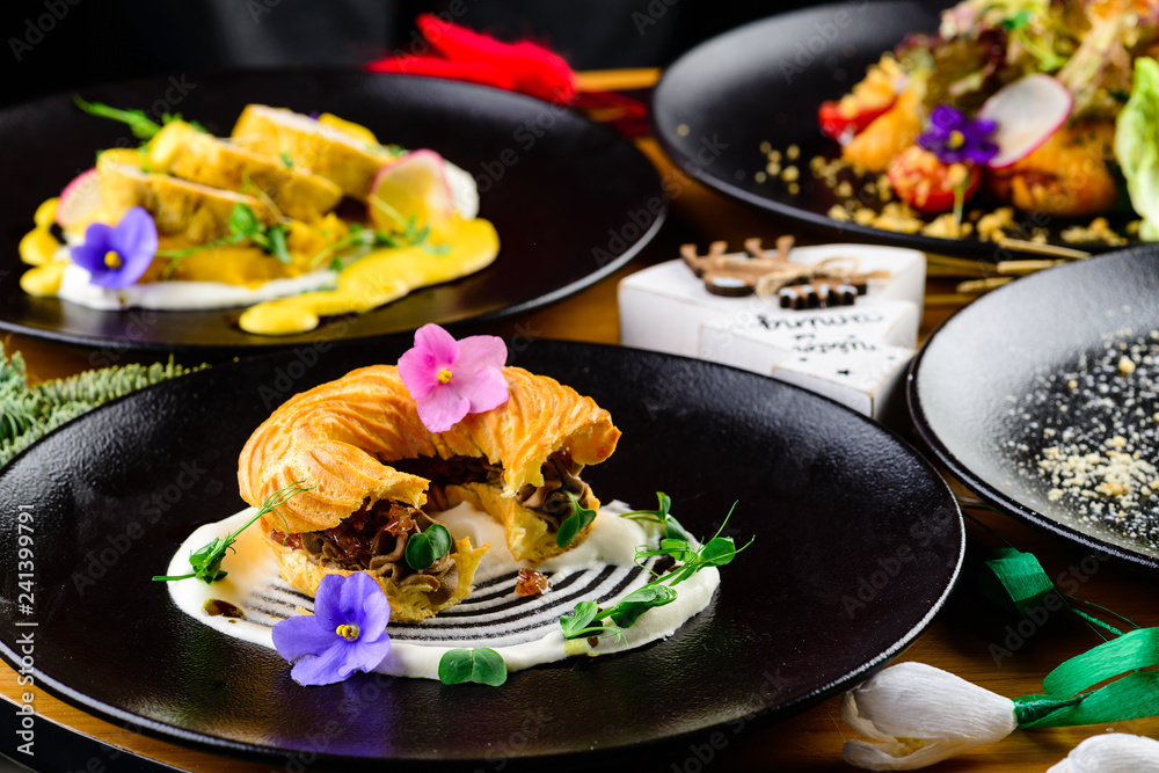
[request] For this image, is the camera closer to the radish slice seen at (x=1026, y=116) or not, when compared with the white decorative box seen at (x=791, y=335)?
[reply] no
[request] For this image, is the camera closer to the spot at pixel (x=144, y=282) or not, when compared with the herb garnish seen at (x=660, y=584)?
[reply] no
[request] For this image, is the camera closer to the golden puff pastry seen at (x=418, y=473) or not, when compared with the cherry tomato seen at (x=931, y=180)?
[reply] yes
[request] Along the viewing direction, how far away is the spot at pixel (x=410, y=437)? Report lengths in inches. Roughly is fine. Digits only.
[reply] 20
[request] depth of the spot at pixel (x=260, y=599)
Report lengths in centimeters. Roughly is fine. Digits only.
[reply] 49
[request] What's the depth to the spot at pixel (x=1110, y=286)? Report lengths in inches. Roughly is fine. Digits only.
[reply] 25
